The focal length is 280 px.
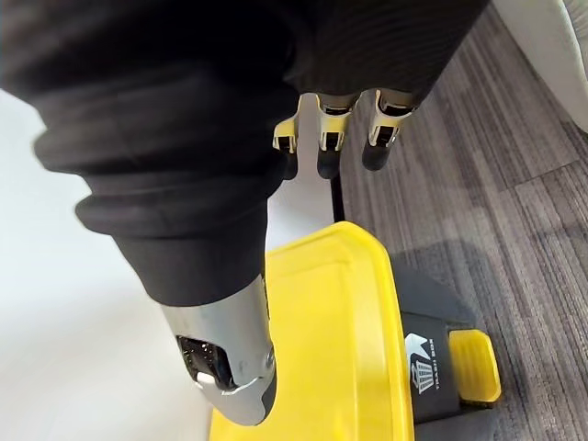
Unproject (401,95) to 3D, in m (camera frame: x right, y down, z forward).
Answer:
(0.044, -0.052, 0.106)

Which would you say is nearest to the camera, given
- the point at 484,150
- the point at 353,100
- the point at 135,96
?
the point at 135,96

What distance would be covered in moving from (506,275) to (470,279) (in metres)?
0.061

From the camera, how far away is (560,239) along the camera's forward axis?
1.554 ft

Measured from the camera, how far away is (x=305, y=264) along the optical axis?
1.145 feet

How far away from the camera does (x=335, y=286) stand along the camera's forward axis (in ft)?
0.999

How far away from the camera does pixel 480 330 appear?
52.5cm

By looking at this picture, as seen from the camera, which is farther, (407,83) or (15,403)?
(15,403)

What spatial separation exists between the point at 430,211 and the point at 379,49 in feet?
2.280

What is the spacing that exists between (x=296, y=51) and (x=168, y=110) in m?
0.027

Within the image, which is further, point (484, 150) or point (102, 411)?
point (484, 150)

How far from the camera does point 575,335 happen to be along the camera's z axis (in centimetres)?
42.6

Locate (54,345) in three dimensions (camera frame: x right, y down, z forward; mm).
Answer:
(-303, 149, 358)

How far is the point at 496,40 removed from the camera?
0.661m

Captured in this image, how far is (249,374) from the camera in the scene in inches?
2.99

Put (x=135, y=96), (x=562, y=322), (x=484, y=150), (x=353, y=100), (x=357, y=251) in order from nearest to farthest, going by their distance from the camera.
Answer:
(x=135, y=96) → (x=353, y=100) → (x=357, y=251) → (x=562, y=322) → (x=484, y=150)

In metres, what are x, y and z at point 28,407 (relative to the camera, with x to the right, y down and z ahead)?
(-0.305, 0.207, 0.318)

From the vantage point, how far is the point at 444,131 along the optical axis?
70.6 cm

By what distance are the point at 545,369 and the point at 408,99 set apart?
566 mm

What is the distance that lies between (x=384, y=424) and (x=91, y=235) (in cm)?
46.9

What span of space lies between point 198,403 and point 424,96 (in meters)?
0.499

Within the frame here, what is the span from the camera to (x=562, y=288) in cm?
45.4
